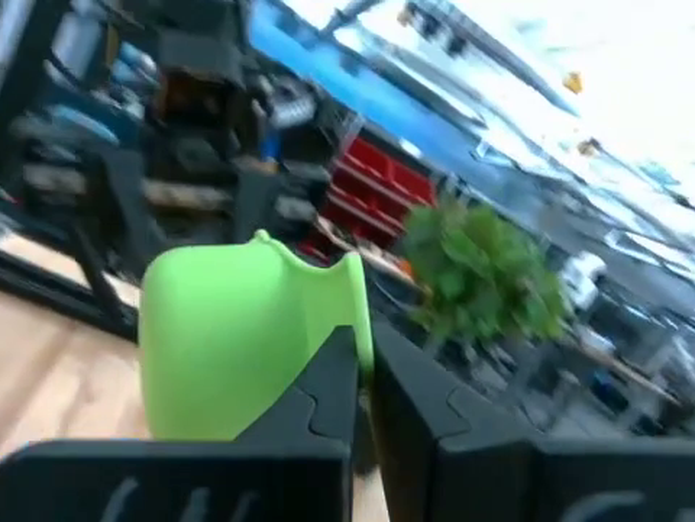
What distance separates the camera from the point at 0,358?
478mm

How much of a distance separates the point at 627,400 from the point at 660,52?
3481 mm

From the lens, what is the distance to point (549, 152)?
4678mm

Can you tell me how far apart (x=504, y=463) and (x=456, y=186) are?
466.6cm

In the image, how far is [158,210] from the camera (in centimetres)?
26.5

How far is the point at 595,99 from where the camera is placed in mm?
4297

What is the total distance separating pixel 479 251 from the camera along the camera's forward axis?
54.1 centimetres

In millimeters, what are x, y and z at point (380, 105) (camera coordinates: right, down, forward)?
(292, -1440, 4392)

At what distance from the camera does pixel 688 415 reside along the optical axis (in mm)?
4951

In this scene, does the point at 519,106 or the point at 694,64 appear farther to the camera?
the point at 519,106

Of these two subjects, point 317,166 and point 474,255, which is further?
point 474,255

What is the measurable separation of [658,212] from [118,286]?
5.338m

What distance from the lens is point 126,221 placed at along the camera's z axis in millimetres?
211

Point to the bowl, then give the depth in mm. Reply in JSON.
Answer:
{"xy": [228, 348], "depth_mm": 127}

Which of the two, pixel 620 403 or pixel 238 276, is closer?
pixel 238 276

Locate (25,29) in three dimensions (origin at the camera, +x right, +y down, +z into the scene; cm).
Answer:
(-36.1, -25.9, 49.6)

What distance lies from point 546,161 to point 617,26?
149.5 cm

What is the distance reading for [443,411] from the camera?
6.7 centimetres
